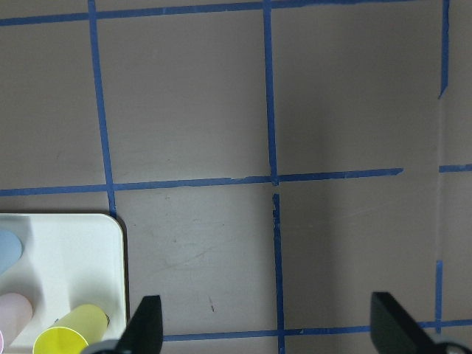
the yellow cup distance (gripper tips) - 39.3 centimeters
